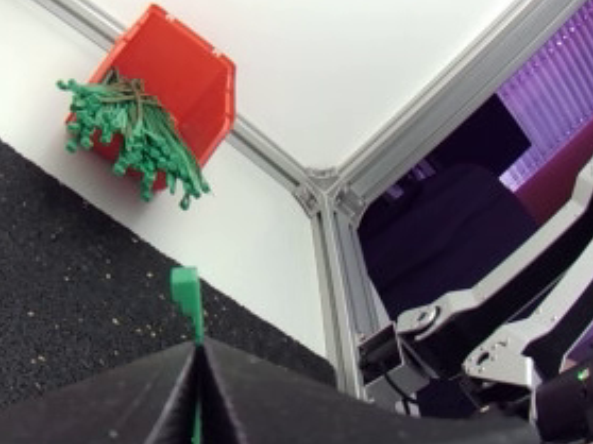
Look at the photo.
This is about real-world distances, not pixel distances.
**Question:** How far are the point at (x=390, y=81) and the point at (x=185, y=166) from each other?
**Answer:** 49.3 cm

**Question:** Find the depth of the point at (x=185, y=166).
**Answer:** 39.8 cm

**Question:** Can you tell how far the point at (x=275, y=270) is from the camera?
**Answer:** 61.5 cm

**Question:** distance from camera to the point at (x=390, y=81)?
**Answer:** 77.7 cm

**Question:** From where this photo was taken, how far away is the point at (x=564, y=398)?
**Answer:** 29.7 cm

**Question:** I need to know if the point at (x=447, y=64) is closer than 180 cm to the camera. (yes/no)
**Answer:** yes

